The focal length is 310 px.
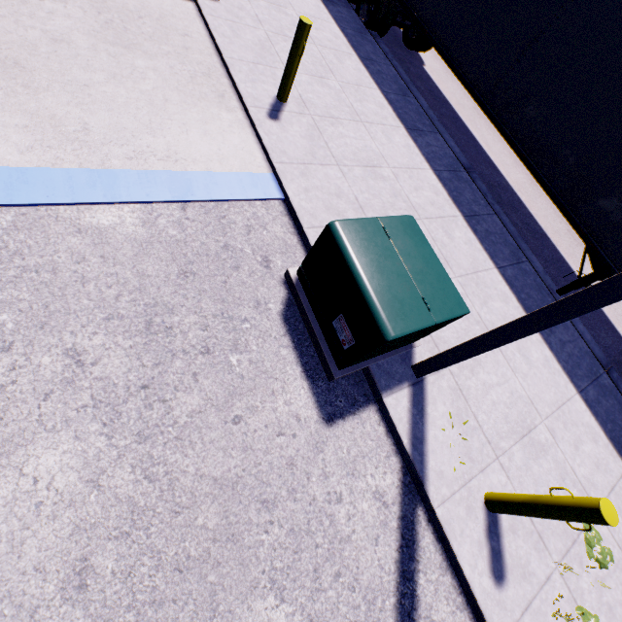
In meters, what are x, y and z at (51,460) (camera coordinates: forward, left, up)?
(2.44, 2.03, -1.17)

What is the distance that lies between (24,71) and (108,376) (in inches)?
161

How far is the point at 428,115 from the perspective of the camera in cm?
780

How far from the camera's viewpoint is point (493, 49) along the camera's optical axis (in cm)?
633

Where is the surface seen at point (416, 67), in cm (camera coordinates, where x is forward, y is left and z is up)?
(977, -331, 764)

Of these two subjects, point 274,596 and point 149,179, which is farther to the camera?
point 149,179

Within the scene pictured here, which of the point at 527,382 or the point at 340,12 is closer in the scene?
the point at 527,382

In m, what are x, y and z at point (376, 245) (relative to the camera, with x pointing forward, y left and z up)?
(3.29, -0.69, 0.69)

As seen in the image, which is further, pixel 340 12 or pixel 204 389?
pixel 340 12

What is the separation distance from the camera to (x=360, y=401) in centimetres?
372

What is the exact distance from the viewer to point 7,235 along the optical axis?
9.89 ft

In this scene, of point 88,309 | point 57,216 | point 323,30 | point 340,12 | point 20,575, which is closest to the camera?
point 20,575

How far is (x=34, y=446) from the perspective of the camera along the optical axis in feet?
7.99

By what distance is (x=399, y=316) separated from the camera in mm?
2975

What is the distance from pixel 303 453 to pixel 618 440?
5.50 metres

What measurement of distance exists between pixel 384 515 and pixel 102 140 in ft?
17.9

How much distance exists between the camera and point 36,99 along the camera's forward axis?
147 inches

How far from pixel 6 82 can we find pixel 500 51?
822cm

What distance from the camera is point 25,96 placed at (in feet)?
12.2

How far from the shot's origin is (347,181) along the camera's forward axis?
17.4ft

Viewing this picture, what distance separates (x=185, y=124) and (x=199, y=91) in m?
0.91

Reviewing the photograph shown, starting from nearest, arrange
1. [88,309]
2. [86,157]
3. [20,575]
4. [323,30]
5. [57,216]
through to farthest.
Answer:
[20,575], [88,309], [57,216], [86,157], [323,30]

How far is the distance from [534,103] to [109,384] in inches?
326
